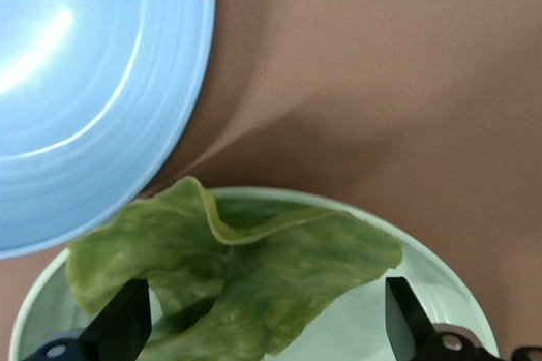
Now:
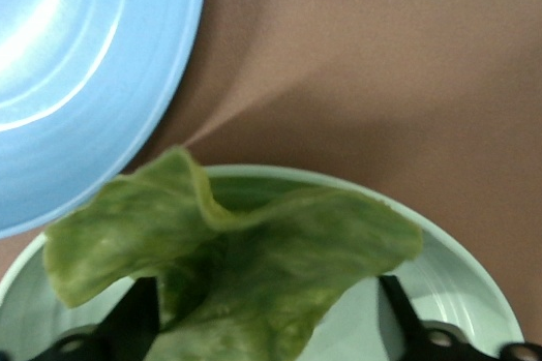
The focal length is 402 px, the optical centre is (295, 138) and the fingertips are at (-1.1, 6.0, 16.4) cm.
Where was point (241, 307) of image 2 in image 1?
[242, 311]
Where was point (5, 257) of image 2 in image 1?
[34, 268]
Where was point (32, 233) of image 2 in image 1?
[58, 248]
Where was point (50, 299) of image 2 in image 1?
[71, 305]
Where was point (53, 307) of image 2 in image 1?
[73, 312]
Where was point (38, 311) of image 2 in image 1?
[60, 316]
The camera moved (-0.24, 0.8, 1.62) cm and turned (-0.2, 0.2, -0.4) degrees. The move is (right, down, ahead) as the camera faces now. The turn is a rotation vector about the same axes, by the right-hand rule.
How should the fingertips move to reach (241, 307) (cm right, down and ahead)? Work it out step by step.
Match in image 1: (242, 311)
Lens distortion: small
Without the rotation = (242, 311) rotated by (0.2, -0.2, 0.4) degrees = (239, 309)
Shift in x = 239 - 241 = -2 px, too small to triangulate
Depth ≈ 13.0 cm
Right of the camera = (x - centre x) * depth / focal length = (241 - 295) * 13.0 / 402 = -1.7 cm
Down from the camera = (y - centre y) * depth / focal length = (307 - 138) * 13.0 / 402 = 5.5 cm
Offset = (right, down, depth) - fingertips = (-1.7, 5.5, 13.0) - (-1.1, 6.0, 16.4) = (-0.6, -0.5, -3.4) cm
If I closed now, would that point be between the fingertips? maybe
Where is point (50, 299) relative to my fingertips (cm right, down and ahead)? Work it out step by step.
Match in image 1: (71, 305)
Lens distortion: small
Without the rotation = (71, 305) rotated by (0.2, -0.2, 0.4) degrees = (68, 302)
Shift in x = 68 - 50 = 18 px
Pixels from centre = 68 - 295 = -227 px
Depth = (focal length * move right - pixels from centre * move ahead) / shift = (402 * (-0.24) - (-227) * 1.62) / 18 = (-96.48 - (-367.74)) / 18 = 271.26 / 18 = 15.1 cm
Right of the camera = (x - centre x) * depth / focal length = (50 - 295) * 15.1 / 402 = -9.2 cm
Down from the camera = (y - centre y) * depth / focal length = (299 - 138) * 15.1 / 402 = 6.0 cm
Offset = (right, down, depth) - fingertips = (-9.2, 6.0, 15.1) - (-1.1, 6.0, 16.4) = (-8.1, 0.0, -1.3) cm
If I closed now, would that point be between the fingertips? no
